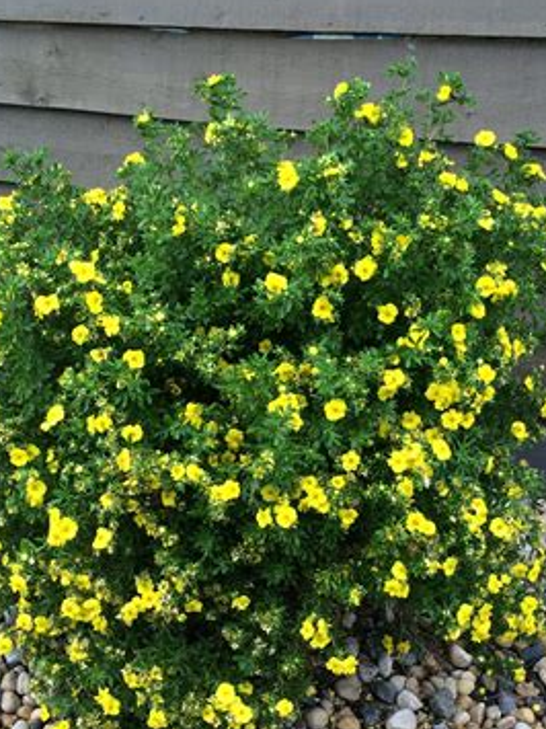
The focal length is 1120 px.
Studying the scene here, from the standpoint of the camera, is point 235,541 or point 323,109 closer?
point 235,541

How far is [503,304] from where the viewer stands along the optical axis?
230 centimetres

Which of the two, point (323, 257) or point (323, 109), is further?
point (323, 109)

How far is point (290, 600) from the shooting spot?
6.97 feet

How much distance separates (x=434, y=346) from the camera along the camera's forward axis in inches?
80.6

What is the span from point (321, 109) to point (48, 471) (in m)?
1.49

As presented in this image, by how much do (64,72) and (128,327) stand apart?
1.76 meters

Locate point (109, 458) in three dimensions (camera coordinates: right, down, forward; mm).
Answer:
(-285, 165, 1955)

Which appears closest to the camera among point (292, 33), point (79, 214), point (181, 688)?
point (181, 688)

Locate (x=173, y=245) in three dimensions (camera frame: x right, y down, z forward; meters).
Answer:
(-0.19, -0.22, 2.13)

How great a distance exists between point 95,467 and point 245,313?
0.41 metres

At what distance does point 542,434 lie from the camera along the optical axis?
255 centimetres

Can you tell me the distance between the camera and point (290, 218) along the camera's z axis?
2.18 m

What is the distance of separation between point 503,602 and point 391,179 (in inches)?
34.7

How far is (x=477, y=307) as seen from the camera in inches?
83.4

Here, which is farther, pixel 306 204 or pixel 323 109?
pixel 323 109

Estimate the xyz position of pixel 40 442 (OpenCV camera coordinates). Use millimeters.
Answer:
(-448, 151, 2157)

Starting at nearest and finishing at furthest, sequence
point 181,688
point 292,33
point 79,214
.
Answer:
point 181,688, point 79,214, point 292,33

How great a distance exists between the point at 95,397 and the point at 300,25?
4.99 ft

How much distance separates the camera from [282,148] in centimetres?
246

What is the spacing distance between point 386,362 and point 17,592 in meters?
0.85

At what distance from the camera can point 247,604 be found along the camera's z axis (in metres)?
1.99

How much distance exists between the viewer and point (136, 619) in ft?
6.72
